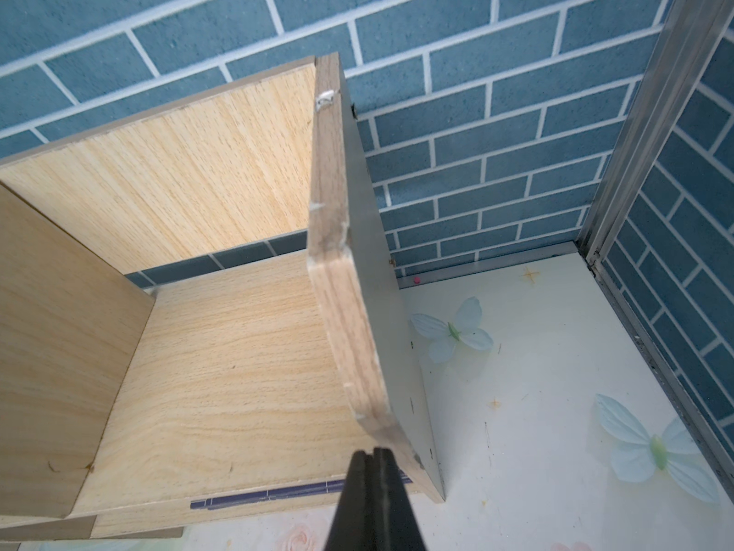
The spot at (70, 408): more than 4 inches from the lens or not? yes
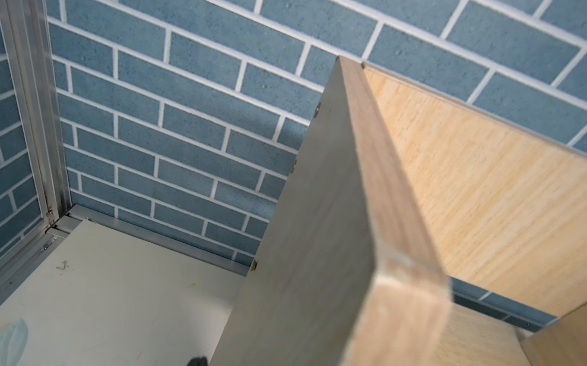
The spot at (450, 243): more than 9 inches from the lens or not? no
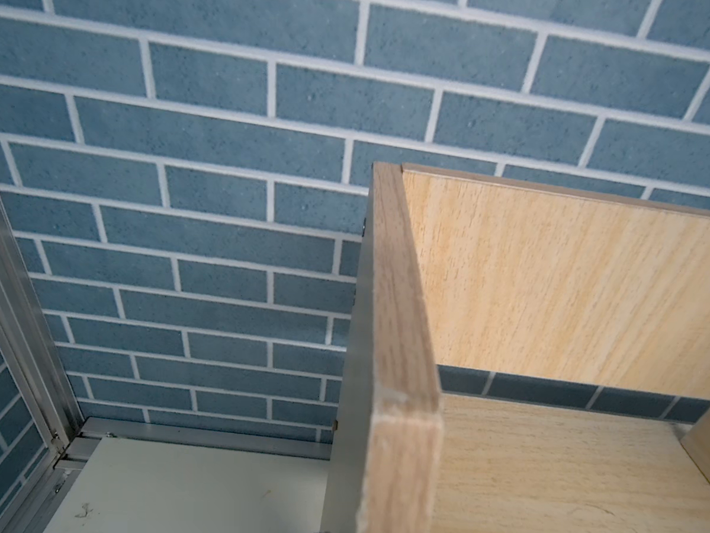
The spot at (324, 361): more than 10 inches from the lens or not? yes
